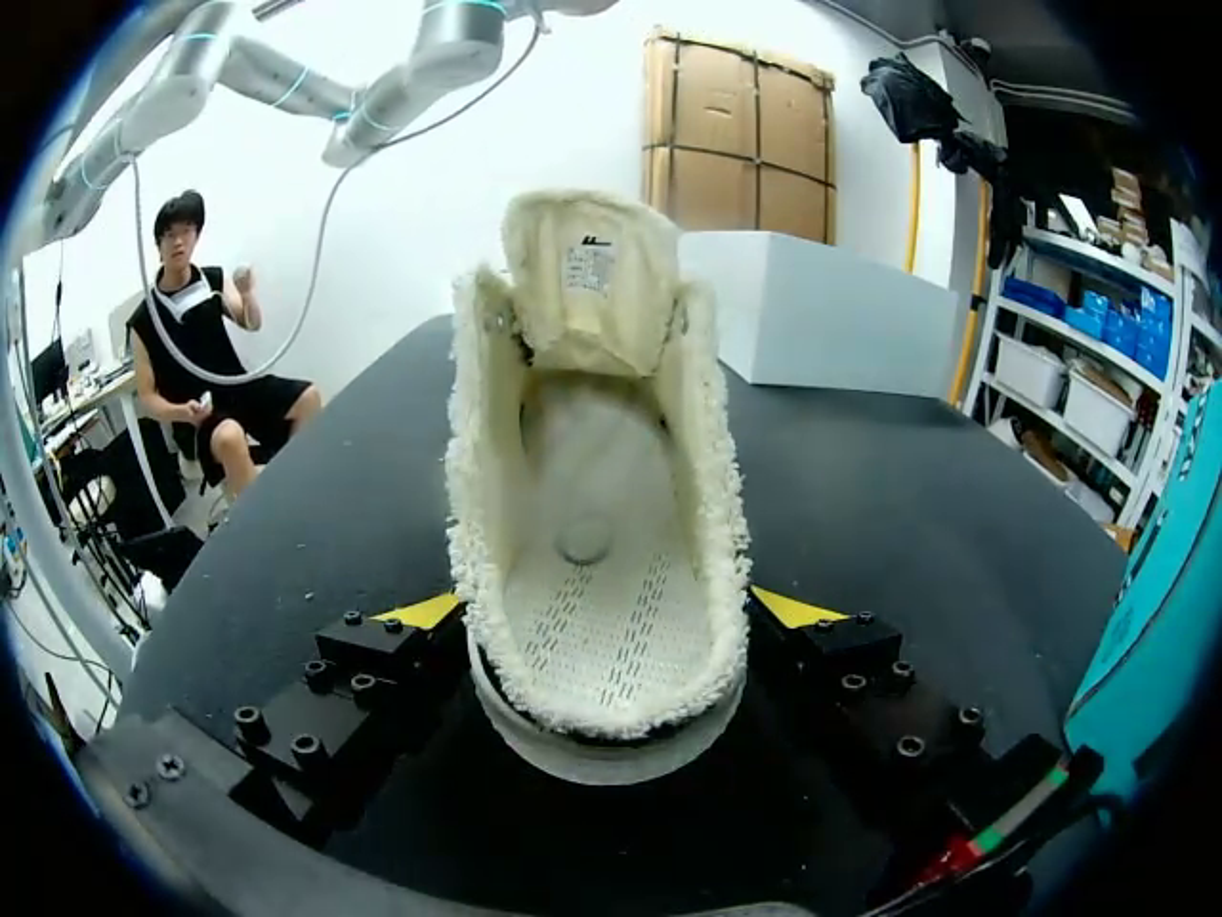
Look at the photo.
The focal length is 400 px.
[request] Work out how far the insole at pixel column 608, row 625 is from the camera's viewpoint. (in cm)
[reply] 10.2
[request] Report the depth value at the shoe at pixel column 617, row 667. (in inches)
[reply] 3.4
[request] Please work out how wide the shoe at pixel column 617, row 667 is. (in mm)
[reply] 71
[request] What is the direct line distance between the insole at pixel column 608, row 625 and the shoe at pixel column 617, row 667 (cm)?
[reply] 1.6
